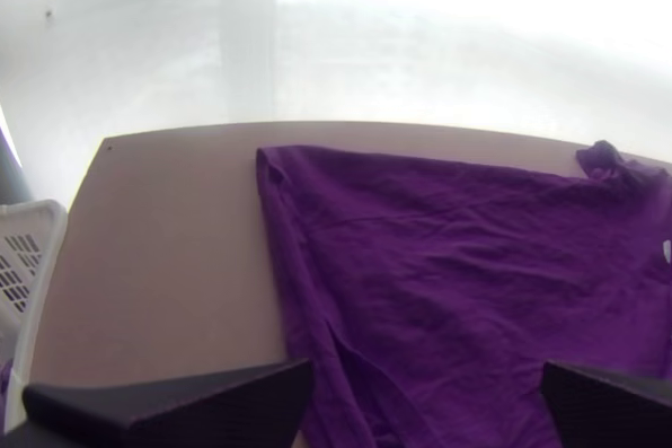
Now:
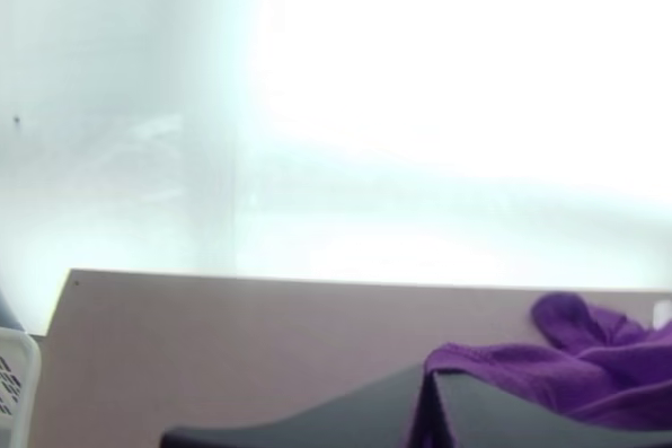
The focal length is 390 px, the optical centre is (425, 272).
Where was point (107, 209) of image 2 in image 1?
[143, 90]
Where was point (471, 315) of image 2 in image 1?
[521, 160]
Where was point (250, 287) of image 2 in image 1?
[290, 133]
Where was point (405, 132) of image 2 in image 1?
out of view
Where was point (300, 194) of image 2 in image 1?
[340, 50]
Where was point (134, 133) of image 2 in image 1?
[169, 10]
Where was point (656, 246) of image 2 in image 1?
out of view
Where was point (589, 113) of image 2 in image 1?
out of view
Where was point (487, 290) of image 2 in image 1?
[537, 141]
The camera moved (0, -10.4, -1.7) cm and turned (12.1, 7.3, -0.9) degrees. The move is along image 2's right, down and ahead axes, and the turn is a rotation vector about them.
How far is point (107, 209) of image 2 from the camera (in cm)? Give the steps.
Match in image 1: (143, 90)
Lens distortion: too large to triangulate
Estimated depth ≈ 45.9 cm
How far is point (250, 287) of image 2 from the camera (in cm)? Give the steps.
Match in image 1: (290, 133)
Lens distortion: too large to triangulate
Estimated depth ≈ 47.1 cm
